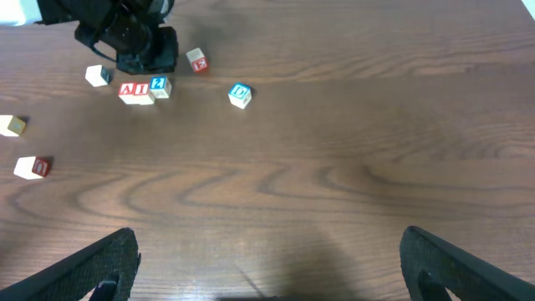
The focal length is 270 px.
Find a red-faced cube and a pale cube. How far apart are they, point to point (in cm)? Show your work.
Red-faced cube: pixel (196, 55), depth ~ 53.9 cm
Pale cube: pixel (97, 74), depth ~ 54.1 cm
Offset across the image ~ 20.3 cm
Depth offset = 54.1 - 53.9 = 0.2 cm
Distance = sqrt(offset across the image**2 + depth offset**2) = sqrt(20.3**2 + 0.2**2) = 20.3 cm
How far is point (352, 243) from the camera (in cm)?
39.9
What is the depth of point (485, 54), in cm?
52.2
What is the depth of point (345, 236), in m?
0.404
